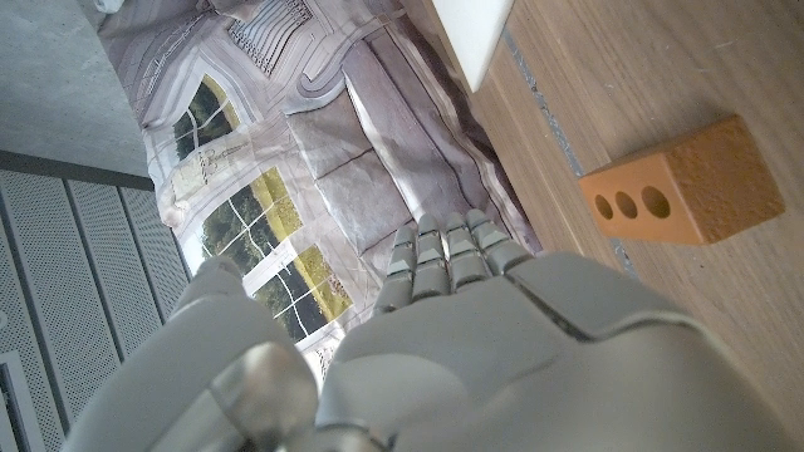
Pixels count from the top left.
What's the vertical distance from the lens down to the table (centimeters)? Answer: about 16.6 cm
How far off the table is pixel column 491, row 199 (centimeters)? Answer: about 4.1 cm
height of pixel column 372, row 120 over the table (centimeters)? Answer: about 20.9 cm
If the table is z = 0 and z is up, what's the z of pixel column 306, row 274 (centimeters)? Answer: about 46.8 cm
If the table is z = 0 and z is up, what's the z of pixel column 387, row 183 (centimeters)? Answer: about 23.1 cm
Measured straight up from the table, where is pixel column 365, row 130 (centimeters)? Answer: about 23.2 cm
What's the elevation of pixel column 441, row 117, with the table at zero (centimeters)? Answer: about 7.1 cm
